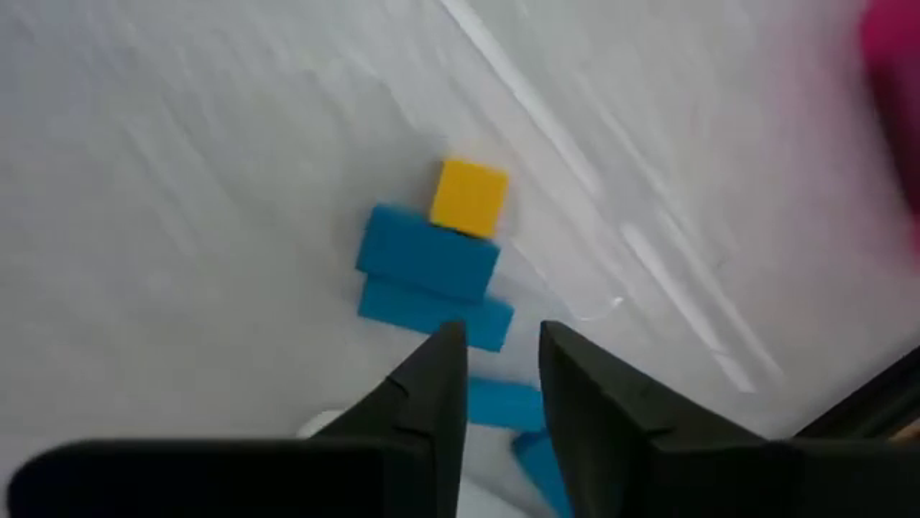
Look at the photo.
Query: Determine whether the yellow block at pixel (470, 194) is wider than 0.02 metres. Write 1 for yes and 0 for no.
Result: 1
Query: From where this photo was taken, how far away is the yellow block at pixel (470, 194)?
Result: 210 millimetres
